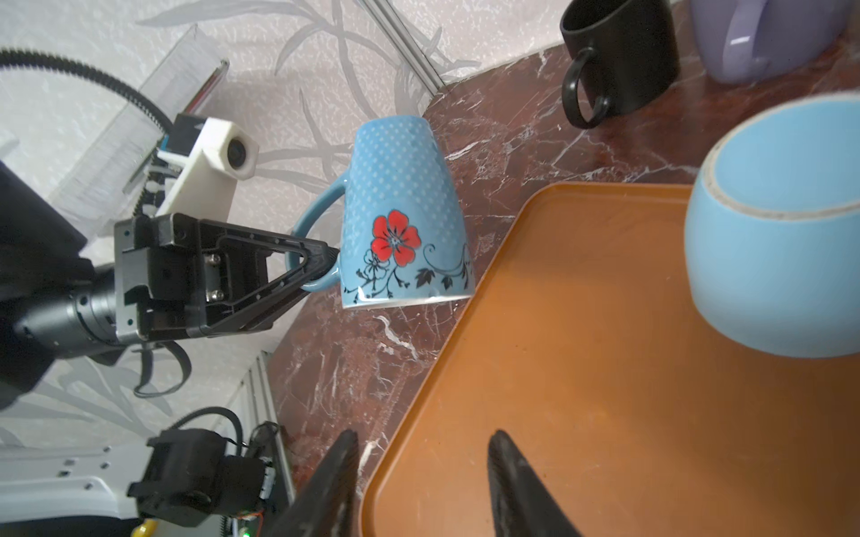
Question: If the gripper is at the image centre, which way, left or right, must it move in the image to reach the orange tray at x=605, y=372?
Answer: right

Question: If you cut the photo in half but wanted to keep the part of the orange tray at x=605, y=372, which half would you throw away, right or left?
Answer: left

